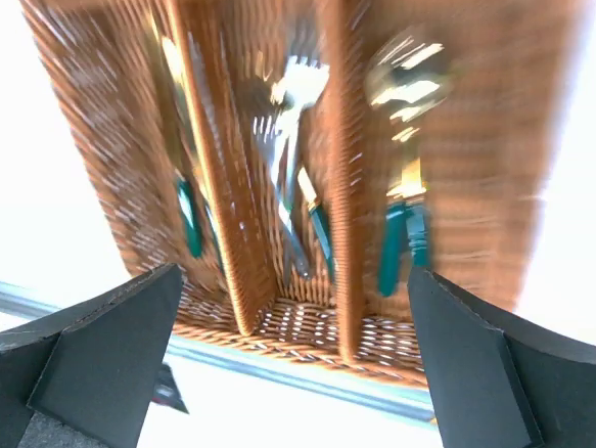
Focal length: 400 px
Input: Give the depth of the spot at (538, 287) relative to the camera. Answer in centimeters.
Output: Somewhere near 29.0 cm.
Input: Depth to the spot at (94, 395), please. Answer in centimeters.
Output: Roughly 9.3 cm.
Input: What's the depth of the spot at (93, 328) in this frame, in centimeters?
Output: About 9.2 cm.
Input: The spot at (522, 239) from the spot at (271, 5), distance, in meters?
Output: I get 0.229 m.
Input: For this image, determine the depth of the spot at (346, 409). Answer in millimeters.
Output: It's about 443 mm away.
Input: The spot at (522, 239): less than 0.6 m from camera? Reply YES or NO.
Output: YES
